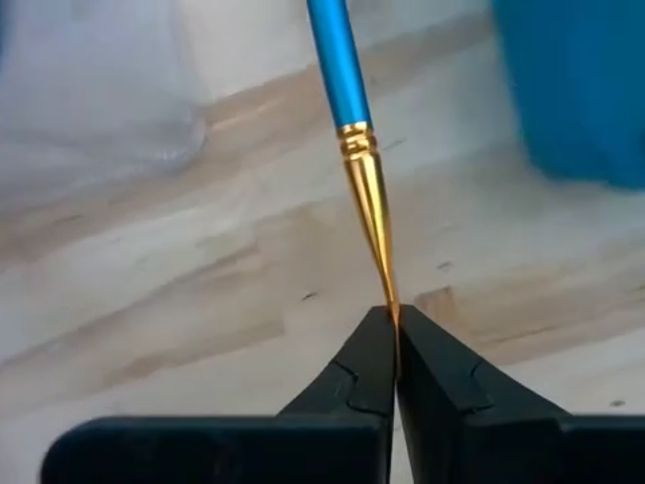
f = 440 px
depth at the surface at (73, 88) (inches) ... 6.7
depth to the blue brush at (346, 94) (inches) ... 3.8
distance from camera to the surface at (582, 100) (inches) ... 5.6
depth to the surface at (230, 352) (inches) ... 6.5
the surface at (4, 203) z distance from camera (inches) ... 6.9
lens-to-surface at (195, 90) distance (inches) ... 6.4
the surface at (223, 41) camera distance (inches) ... 6.3
